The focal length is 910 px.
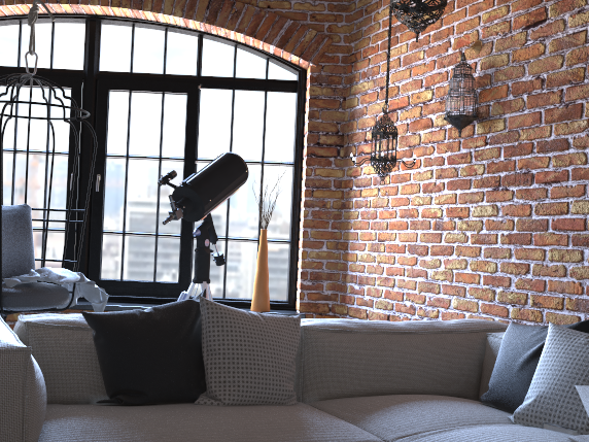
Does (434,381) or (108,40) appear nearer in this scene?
(434,381)

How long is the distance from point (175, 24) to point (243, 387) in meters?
3.53

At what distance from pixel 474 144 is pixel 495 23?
582 millimetres

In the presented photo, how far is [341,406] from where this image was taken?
3.34 meters

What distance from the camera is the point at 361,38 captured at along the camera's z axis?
18.9ft

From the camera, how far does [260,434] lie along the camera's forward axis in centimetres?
276

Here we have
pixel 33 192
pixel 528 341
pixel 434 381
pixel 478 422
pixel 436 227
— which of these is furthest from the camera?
pixel 33 192

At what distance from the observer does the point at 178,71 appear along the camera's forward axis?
43603 millimetres

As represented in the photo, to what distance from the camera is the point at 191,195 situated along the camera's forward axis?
4.89m

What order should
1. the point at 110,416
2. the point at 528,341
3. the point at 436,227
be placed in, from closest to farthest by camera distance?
the point at 110,416 → the point at 528,341 → the point at 436,227

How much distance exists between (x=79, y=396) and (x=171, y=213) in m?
1.81

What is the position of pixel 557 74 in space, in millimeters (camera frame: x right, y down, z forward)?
(1117, -622, 4008)

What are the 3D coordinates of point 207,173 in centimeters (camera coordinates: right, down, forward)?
(-48, -26, 501)

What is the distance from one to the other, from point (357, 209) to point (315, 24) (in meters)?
1.24

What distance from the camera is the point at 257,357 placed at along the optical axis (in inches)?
125

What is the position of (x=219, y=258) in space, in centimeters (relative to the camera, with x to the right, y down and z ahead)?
(-42, 21, 515)

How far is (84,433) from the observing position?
261 centimetres

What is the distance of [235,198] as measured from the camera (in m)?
43.7

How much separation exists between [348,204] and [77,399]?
2974 mm

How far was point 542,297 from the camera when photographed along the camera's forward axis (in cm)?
401

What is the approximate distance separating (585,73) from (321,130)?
2298mm

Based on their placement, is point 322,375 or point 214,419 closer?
point 214,419
